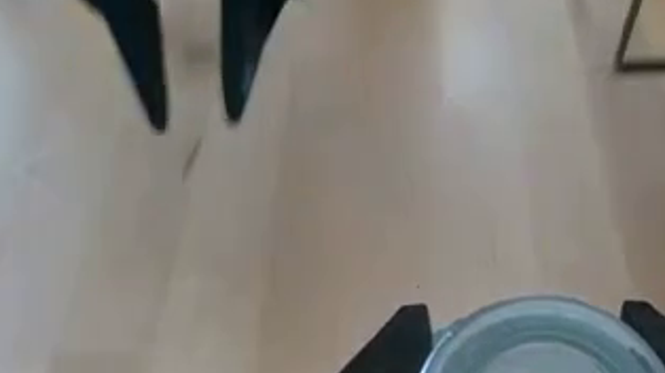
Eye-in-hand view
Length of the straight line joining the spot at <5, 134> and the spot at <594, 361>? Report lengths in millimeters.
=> 424 millimeters.
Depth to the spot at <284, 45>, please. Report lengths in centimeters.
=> 47.2 centimeters.
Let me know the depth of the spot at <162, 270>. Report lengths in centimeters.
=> 36.4 centimeters.
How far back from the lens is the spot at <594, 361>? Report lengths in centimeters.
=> 8.1 centimeters.
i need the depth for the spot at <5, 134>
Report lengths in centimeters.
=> 44.0 centimeters.
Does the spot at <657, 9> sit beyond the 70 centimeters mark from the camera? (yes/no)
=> No.
